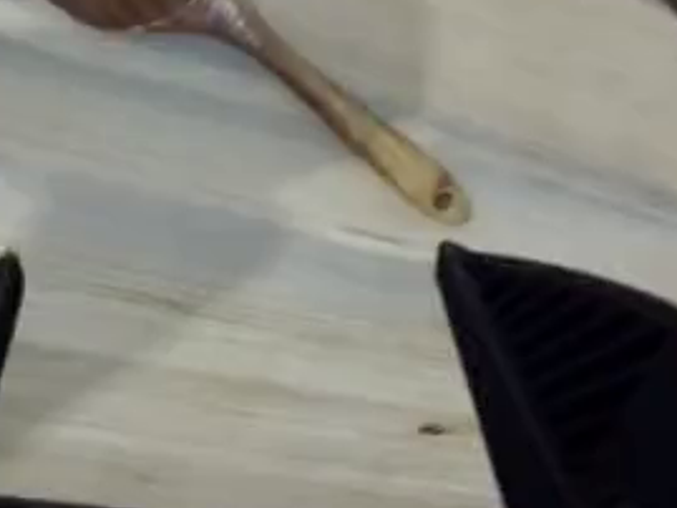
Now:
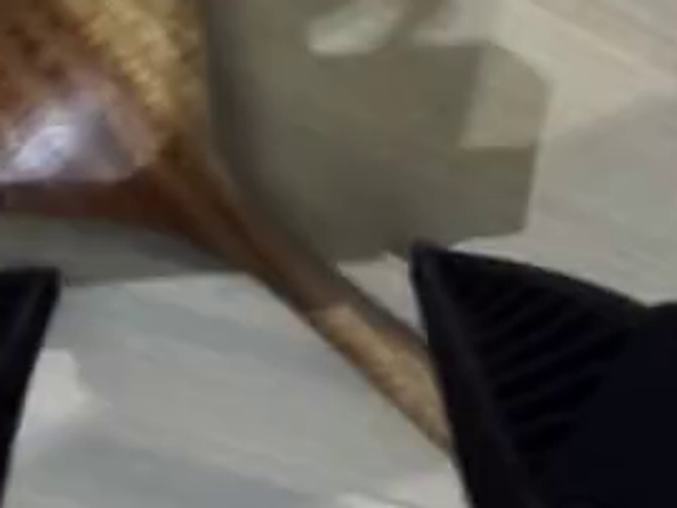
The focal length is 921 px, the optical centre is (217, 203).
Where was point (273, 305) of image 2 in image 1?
[274, 91]
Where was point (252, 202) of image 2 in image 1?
[257, 21]
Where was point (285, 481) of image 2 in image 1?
[295, 223]
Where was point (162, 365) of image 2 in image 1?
[215, 142]
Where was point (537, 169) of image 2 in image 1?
out of view
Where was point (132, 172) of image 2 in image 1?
out of view
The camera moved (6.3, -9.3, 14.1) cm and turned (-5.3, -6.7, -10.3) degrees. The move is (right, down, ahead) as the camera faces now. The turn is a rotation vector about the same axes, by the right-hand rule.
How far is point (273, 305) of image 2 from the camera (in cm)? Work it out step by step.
In image 1: (274, 91)
Lens distortion: small
With the camera's turn undone = (274, 91) rotated by (5.3, 6.7, 10.3) degrees = (412, 24)
Parallax in y = 24 - 305 = -281 px
Pixels from centre = 24 - 203 = -179 px
Depth = (focal length * move down - pixels from centre * move ahead) / parallax = (921 * (-9.3) - (-179) * 14.1) / (-281) = (-8565.3 - (-2523.9)) / (-281) = -6041.4 / (-281) = 21.5 cm
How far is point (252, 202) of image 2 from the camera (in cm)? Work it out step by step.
In image 1: (257, 21)
Lens distortion: small
With the camera's turn undone = (257, 21) rotated by (5.3, 6.7, 10.3) degrees = (409, -52)
Parallax in y = -52 - 202 = -254 px
Pixels from centre = -52 - 203 = -255 px
Depth = (focal length * move down - pixels from centre * move ahead) / parallax = (921 * (-9.3) - (-255) * 14.1) / (-254) = (-8565.3 - (-3595.5)) / (-254) = -4969.8 / (-254) = 19.6 cm
